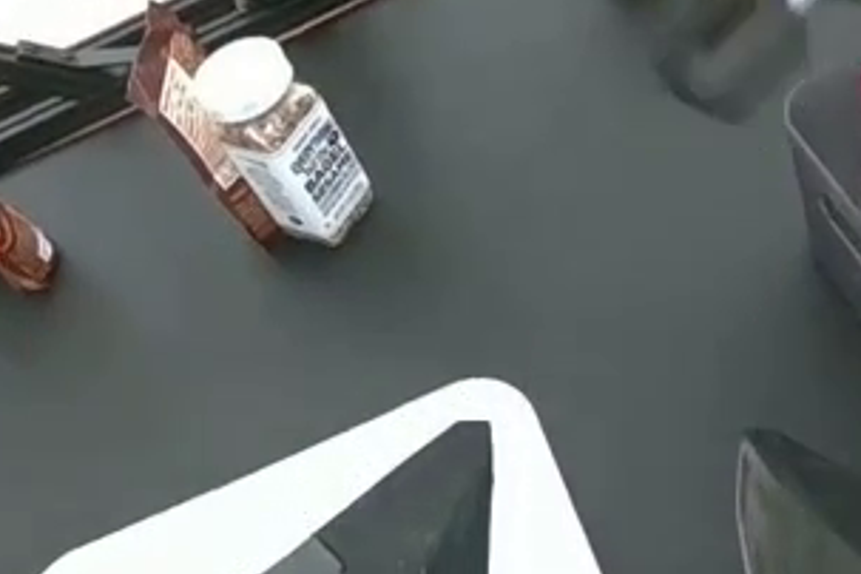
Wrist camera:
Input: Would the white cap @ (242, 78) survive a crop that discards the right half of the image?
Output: yes
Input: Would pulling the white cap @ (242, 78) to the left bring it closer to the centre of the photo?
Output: no
